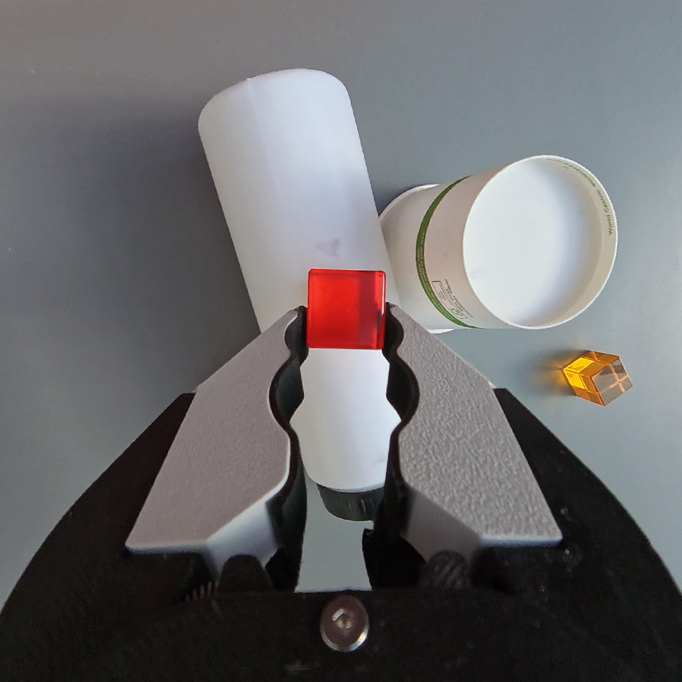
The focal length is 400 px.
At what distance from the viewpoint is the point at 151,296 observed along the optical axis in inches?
9.11

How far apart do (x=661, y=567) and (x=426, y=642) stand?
0.129 feet

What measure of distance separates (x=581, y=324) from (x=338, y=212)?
19.8 centimetres

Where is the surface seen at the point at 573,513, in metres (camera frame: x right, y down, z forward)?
(0.039, 0.029, 0.066)

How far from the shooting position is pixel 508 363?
266mm

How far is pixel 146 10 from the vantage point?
21.3 cm

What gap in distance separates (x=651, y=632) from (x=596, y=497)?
0.82 inches

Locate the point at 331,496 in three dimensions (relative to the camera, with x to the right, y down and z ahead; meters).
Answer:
(-0.004, 0.079, 0.200)

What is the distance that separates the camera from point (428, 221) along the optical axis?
0.566 feet

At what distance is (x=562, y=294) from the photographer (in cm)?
15.3

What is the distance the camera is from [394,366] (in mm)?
104

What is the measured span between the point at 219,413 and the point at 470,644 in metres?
0.063

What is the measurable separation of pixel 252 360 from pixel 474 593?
0.073 metres

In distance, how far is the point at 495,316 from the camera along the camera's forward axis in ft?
0.482

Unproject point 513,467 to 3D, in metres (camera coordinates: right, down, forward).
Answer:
(0.033, 0.024, 0.074)

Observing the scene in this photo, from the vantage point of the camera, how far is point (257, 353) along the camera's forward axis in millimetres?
108

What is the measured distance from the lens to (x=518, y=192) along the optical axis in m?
0.144
